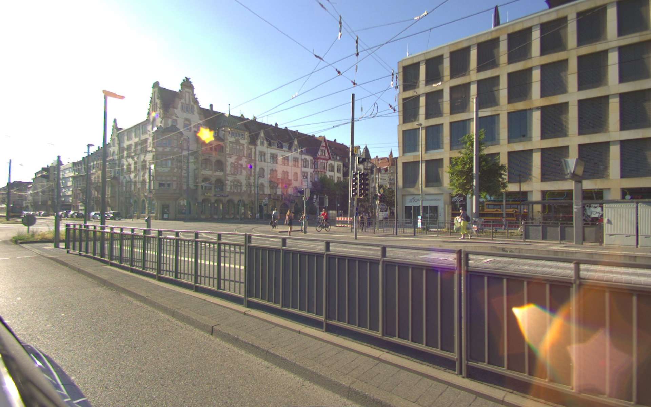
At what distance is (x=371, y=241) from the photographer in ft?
59.1

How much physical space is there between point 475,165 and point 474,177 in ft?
6.68

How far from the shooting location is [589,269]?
9.52 metres

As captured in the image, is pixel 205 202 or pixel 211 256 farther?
pixel 205 202

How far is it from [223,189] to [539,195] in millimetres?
52122

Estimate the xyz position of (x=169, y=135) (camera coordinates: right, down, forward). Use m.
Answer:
(-26.26, -11.27, 58.97)

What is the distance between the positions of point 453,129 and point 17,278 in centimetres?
3656

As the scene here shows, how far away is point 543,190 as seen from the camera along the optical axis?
3038 centimetres

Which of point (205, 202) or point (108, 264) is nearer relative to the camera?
point (108, 264)

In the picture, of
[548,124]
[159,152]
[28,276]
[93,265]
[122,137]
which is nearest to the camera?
[28,276]

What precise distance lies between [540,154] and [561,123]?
291cm

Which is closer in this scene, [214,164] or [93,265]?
[93,265]

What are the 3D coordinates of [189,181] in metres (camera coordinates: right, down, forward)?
(-24.08, -3.70, 62.04)

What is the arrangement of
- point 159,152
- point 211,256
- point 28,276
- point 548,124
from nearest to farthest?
1. point 28,276
2. point 211,256
3. point 548,124
4. point 159,152

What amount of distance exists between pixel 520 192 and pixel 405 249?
75.0 ft

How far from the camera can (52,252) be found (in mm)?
11617

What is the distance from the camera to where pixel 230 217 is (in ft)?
225

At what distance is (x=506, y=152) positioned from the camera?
106 feet

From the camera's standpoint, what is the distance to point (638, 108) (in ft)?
86.5

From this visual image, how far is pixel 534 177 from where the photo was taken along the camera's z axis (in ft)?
101

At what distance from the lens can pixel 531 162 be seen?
31.1 meters

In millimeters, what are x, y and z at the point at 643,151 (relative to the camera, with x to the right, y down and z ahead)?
(24942, -3797, 26114)

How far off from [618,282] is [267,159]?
71.6 m
